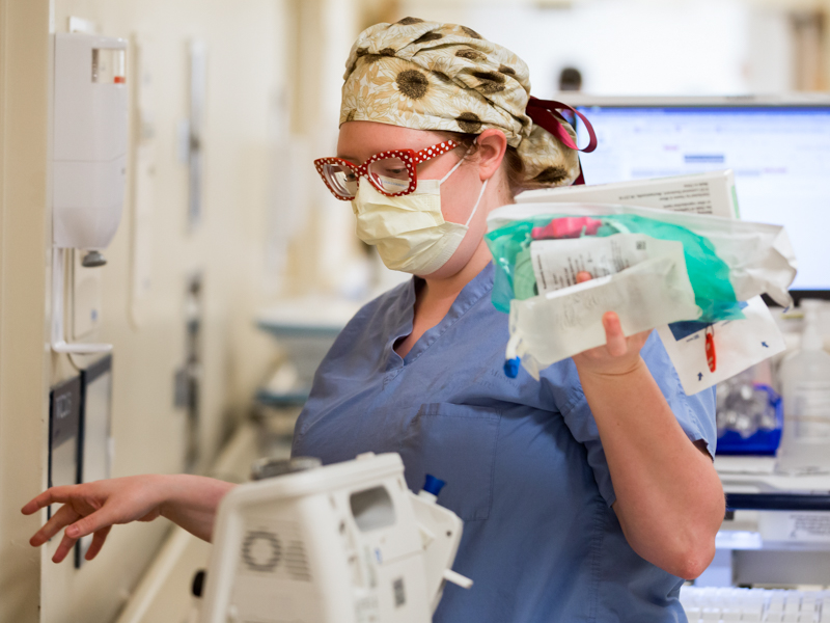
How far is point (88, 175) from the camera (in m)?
2.045
